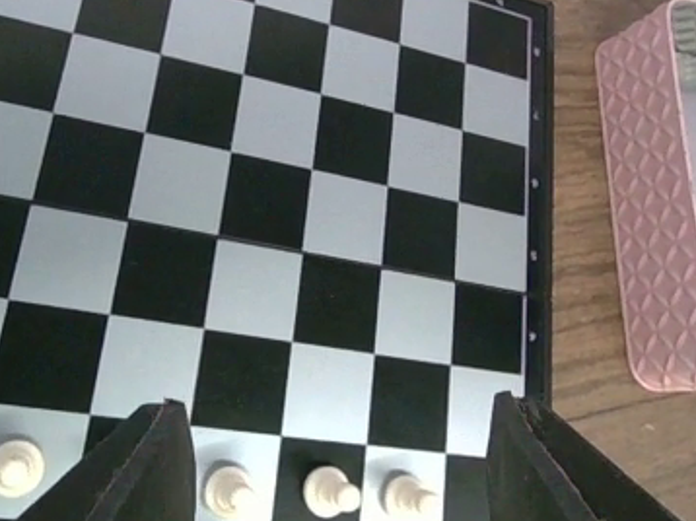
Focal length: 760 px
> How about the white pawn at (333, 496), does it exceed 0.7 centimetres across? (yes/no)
yes
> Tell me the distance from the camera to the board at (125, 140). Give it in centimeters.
26.7
